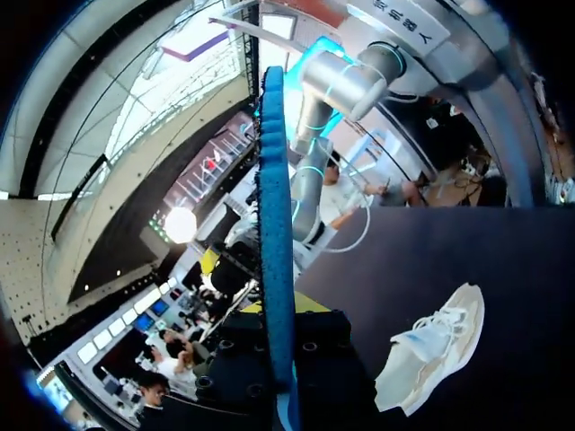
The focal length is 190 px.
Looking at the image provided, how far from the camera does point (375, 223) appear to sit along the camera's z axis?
77.9 cm

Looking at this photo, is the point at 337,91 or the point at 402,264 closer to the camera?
the point at 337,91

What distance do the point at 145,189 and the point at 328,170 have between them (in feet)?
19.098

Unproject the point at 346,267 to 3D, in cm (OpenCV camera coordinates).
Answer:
(24.9, 19.5, 73.8)

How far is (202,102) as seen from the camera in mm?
4385

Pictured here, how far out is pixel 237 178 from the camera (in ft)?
21.650

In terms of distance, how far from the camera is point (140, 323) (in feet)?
13.232

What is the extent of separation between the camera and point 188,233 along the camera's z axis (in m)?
4.536

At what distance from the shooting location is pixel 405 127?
1.385 metres

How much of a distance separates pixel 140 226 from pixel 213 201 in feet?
9.842

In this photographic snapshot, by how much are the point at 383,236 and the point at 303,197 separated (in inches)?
14.60

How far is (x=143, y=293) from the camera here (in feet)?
17.126

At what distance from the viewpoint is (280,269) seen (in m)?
0.063

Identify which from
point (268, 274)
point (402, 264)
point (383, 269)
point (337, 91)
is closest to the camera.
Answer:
point (268, 274)

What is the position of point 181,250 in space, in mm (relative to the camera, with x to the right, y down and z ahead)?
(-3828, 1151, 6216)

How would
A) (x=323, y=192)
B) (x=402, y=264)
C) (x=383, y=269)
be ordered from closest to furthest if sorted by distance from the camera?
(x=402, y=264), (x=383, y=269), (x=323, y=192)

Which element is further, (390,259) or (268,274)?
(390,259)

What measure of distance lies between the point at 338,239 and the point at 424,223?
1.790 feet

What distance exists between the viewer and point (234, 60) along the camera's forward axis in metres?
3.726

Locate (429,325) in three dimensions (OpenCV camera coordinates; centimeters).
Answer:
(21.7, 15.9, 19.0)

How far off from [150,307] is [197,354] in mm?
4815

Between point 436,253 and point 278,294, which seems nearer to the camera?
point 278,294

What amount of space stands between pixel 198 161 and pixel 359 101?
6691mm
